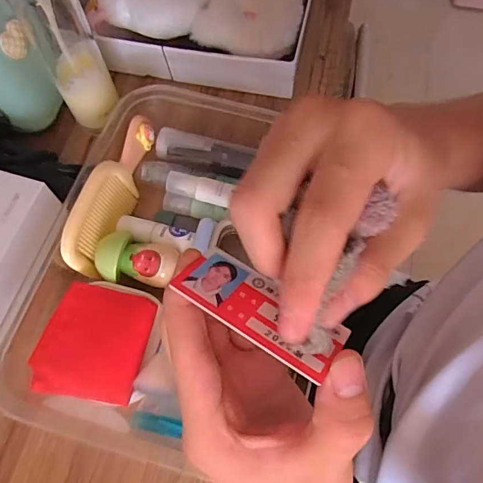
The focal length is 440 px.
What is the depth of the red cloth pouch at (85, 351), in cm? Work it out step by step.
Endpoints: (107, 284), (73, 398)
Real size ≈ 8.0 cm
Size in the image = √((107 − 73)² + (398 − 284)²) = 119 px
Distance from the camera = focal length × real size / size in the image = 440 × 8.0 / 119 = 29.6 cm
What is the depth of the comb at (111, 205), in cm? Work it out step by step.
Endpoints: (150, 123), (68, 268)
Real size ≈ 12.8 cm
Size in the image = √((150 − 68)² + (268 − 123)²) = 167 px
Distance from the camera = focal length × real size / size in the image = 440 × 12.8 / 167 = 33.7 cm
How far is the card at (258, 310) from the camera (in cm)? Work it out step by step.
Endpoints: (185, 265), (332, 362)
Real size ≈ 7.0 cm
Size in the image = √((332 − 185)² + (362 − 265)²) = 176 px
Distance from the camera = focal length × real size / size in the image = 440 × 7.0 / 176 = 17.5 cm
